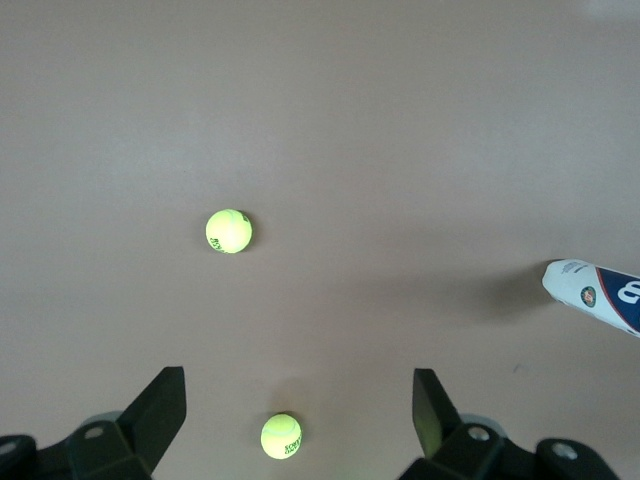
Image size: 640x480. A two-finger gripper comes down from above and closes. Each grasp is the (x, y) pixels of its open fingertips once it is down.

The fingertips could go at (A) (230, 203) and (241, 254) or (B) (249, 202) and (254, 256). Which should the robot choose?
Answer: A

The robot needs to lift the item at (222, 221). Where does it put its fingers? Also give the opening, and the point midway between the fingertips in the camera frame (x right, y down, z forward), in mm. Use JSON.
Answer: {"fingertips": [[218, 205], [245, 254]], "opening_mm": 87, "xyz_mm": [-142, -21, 601]}

